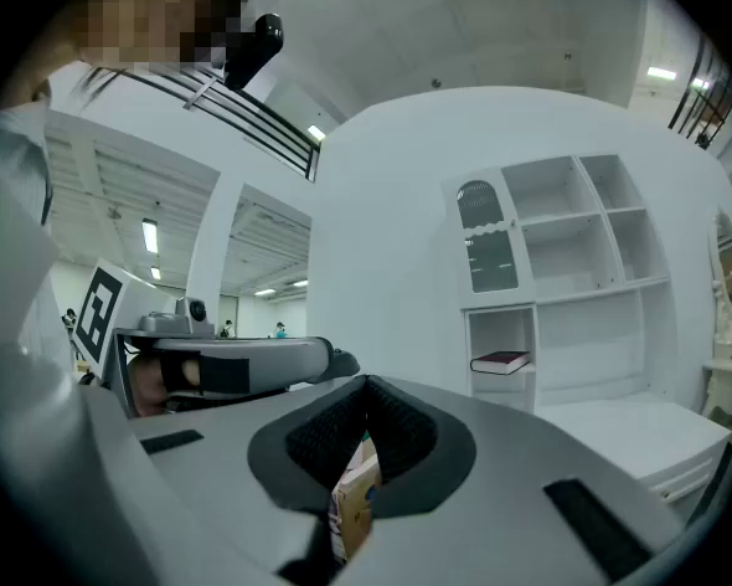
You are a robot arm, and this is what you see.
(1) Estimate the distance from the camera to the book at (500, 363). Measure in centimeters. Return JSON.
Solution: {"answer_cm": 55.7}
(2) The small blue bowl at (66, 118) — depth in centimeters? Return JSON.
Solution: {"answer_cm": null}
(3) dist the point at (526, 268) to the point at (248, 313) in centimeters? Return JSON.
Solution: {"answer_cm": 634.4}
